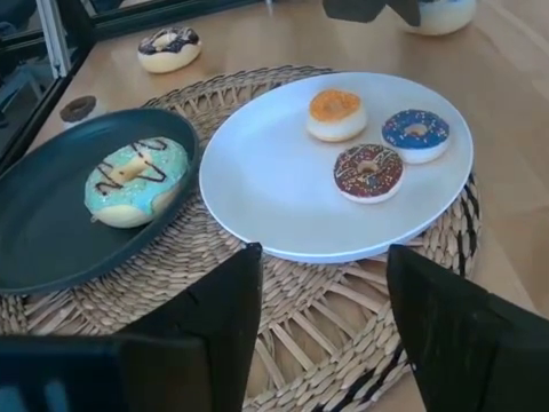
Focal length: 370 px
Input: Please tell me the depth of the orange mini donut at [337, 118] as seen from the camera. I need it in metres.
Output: 0.293 metres
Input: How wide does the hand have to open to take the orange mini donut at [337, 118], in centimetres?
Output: 4.5 centimetres
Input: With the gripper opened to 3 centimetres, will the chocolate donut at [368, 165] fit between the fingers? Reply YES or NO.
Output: NO
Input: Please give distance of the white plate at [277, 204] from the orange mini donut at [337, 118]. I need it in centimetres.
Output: 8.5 centimetres
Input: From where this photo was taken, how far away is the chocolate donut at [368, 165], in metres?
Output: 0.261 metres
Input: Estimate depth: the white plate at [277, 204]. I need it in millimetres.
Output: 269 millimetres
